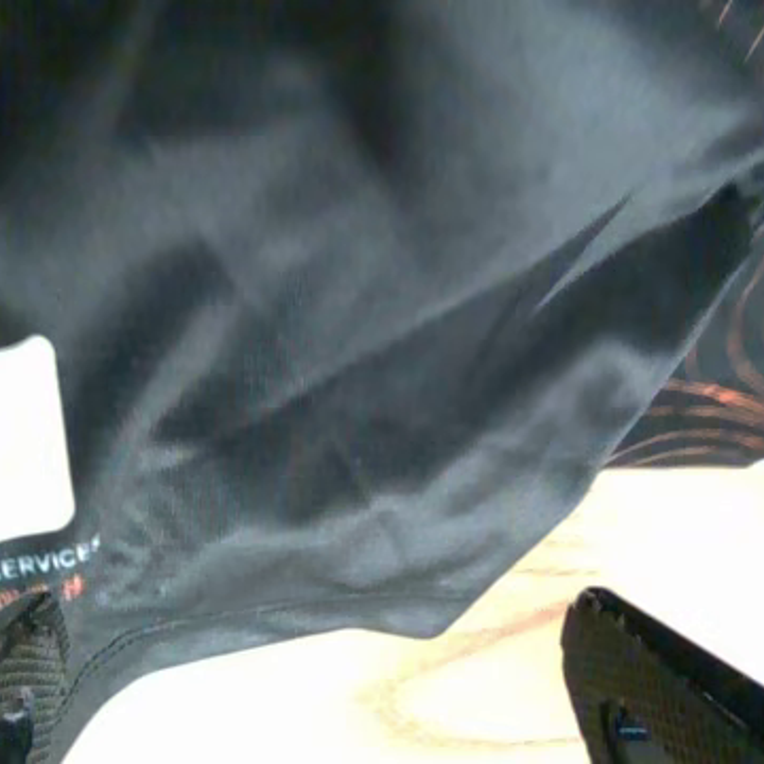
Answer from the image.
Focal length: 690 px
> Could you work out how far sideways the hand needs to shift to line up with the fabric located at (x=366, y=230)? A rough figure will do.
right 0.01 m
> Along the hand's up/down axis, how far is the fabric located at (x=366, y=230) from the gripper's pointing line? A rough figure will do.
up 0.04 m
> What distance is the fabric located at (x=366, y=230) from the camera at? A rough figure will do.
about 0.14 m
